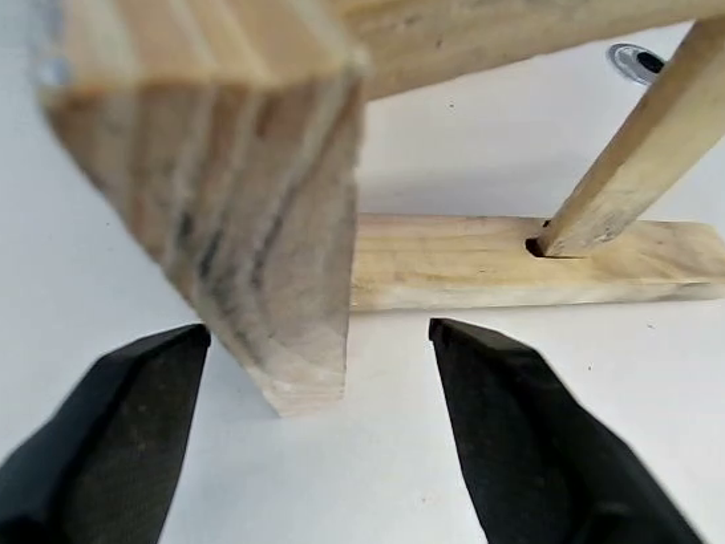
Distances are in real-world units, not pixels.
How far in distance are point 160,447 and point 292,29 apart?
0.234 ft

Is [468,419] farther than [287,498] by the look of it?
No

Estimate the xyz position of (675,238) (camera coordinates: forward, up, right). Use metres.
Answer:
(0.196, 0.015, 0.143)

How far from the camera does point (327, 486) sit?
0.132 meters

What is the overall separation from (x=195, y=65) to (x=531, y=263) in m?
0.161

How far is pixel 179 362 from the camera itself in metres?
0.079

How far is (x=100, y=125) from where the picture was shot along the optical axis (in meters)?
0.042

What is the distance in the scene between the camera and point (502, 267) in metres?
0.172

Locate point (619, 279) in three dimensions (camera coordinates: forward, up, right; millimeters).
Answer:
(178, -3, 108)

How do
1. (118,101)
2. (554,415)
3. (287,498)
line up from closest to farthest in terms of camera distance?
(118,101) → (554,415) → (287,498)

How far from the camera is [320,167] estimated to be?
5.4cm

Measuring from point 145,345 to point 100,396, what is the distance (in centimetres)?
1.6

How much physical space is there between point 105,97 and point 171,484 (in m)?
0.071

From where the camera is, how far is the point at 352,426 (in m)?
0.142

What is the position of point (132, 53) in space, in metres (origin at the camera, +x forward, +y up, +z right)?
(0.043, 0.024, -0.025)

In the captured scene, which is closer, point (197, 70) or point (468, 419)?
point (197, 70)

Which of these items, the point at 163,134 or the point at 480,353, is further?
the point at 480,353

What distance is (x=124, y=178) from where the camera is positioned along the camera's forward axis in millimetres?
48

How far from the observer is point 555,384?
0.068 m

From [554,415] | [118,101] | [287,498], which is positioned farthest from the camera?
[287,498]

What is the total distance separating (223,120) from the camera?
4.5cm

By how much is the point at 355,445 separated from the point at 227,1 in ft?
0.431

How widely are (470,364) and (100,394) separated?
0.220 feet
